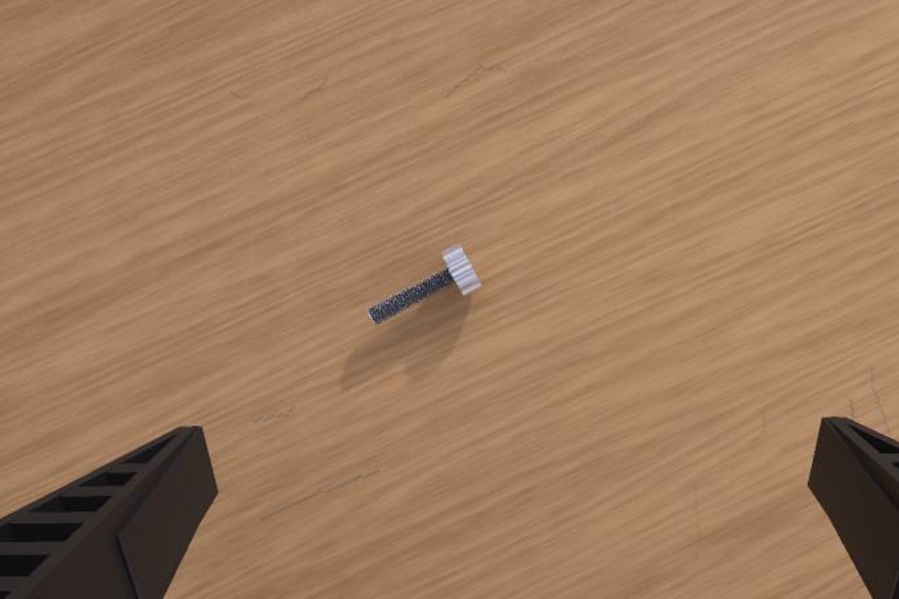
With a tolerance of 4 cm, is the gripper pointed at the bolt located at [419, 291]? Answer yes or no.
Yes
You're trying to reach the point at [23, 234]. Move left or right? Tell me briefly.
For the point at [23, 234], it's left.
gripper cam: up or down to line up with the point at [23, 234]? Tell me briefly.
Up.
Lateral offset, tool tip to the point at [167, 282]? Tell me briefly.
My estimate is 8.6 cm left.
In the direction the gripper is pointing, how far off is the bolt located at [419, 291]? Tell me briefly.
4.7 cm forward.
